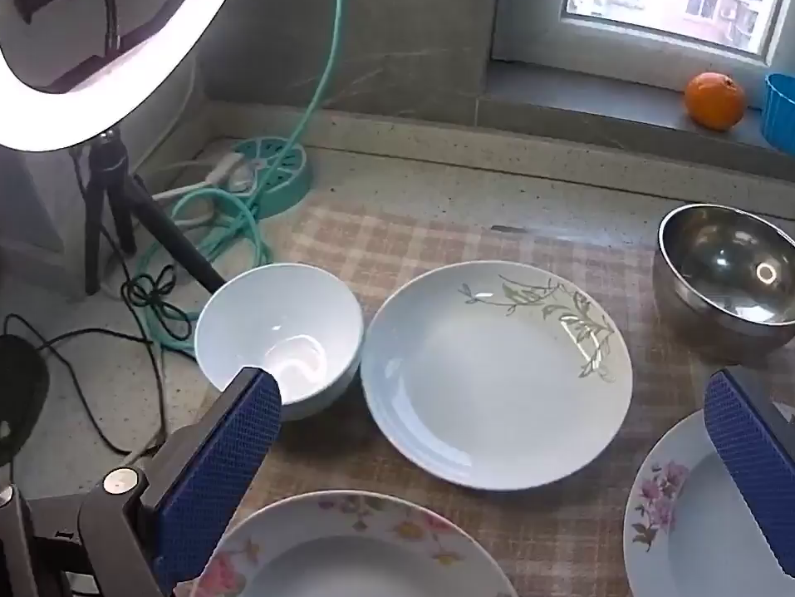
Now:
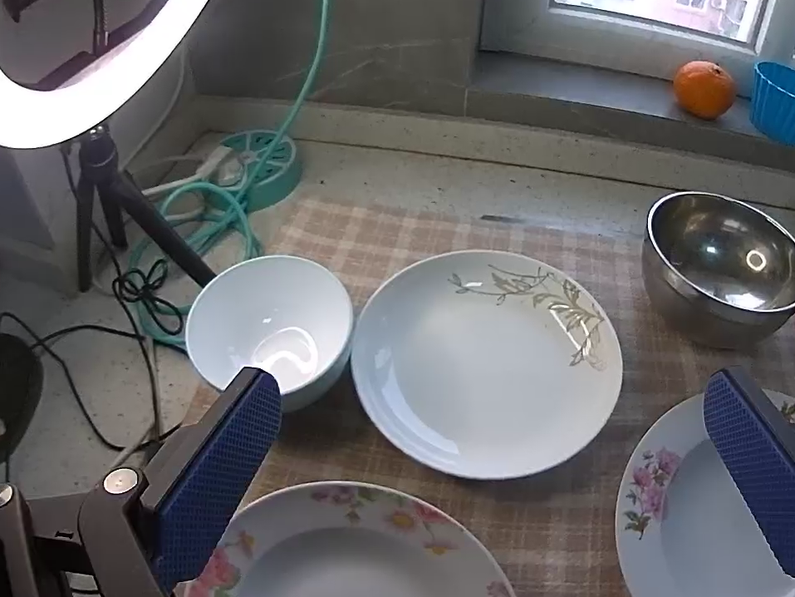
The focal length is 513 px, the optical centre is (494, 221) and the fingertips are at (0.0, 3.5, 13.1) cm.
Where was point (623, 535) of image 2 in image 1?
[631, 547]
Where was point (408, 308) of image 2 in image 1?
[418, 317]
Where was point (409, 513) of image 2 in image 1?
[416, 523]
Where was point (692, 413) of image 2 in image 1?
[699, 423]
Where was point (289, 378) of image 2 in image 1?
[297, 386]
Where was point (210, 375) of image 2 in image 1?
[218, 381]
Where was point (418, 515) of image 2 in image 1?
[426, 525]
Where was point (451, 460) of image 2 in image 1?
[460, 470]
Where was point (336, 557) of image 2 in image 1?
[343, 566]
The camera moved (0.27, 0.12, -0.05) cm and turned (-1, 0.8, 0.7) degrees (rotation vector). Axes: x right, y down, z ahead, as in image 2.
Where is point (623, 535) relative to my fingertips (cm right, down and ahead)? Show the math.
Match in image 1: (631, 547)
Lens distortion: too large to triangulate
Depth ≈ 24.2 cm
Right of the camera ≈ 7.2 cm
Down from the camera ≈ 17.6 cm
Offset = (right, down, depth) - fingertips = (7.2, 17.6, 24.2) - (0.0, 3.5, 13.1) = (7.2, 14.1, 11.1) cm
Is that point where the fingertips would close? no
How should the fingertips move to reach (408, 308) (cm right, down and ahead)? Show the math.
Match in image 1: (418, 317)
Lens distortion: small
Without the rotation = (418, 317) rotated by (1, -0.8, -0.7) degrees = (412, 309)
Disparity in x = 412 - 408 = 4 px, too small to triangulate
Depth ≈ 36.5 cm
Right of the camera ≈ -6.3 cm
Down from the camera ≈ 6.3 cm
Offset = (right, down, depth) - fingertips = (-6.3, 6.3, 36.5) - (0.0, 3.5, 13.1) = (-6.3, 2.8, 23.4) cm
Is that point where the fingertips would close? no
